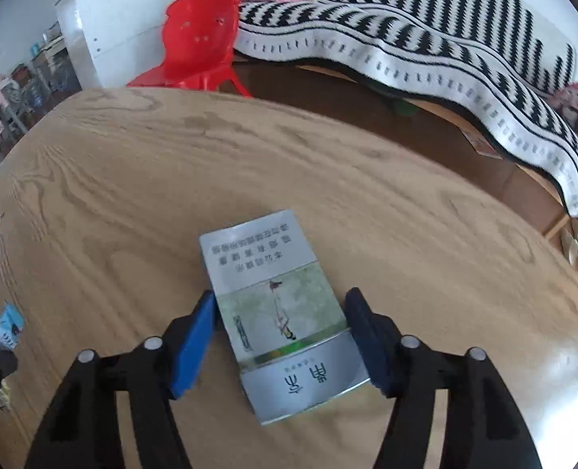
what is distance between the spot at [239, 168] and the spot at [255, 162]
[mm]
I'd say 12 mm.
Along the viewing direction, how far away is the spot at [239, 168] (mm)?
172 mm.
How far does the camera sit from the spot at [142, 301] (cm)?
Close to 12.0 cm.
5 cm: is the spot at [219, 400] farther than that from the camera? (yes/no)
yes
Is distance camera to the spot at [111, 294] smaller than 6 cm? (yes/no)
no
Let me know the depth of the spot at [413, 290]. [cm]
Approximately 12.7 cm.
